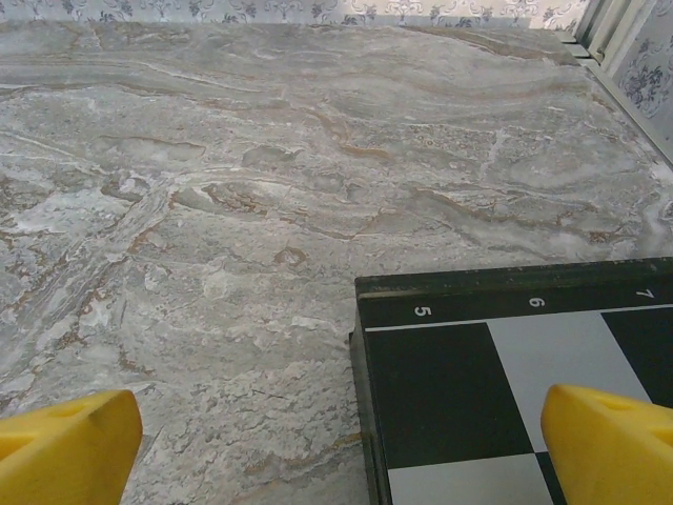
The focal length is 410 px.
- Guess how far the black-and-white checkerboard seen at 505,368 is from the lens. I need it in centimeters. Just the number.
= 12.4
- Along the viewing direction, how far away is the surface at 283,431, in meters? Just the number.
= 0.149
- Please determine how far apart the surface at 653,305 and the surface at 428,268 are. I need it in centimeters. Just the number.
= 8.8
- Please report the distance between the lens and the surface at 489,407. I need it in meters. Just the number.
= 0.116
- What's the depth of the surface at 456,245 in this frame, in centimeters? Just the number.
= 20.8
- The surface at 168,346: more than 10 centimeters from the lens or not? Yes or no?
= yes
